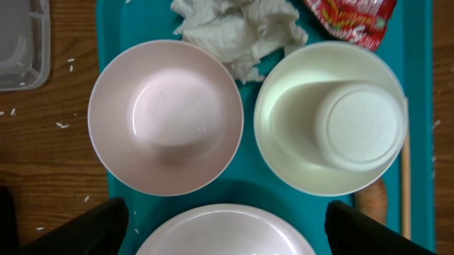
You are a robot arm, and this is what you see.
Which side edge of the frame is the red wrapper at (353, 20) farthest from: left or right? left
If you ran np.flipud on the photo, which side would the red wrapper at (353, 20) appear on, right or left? right
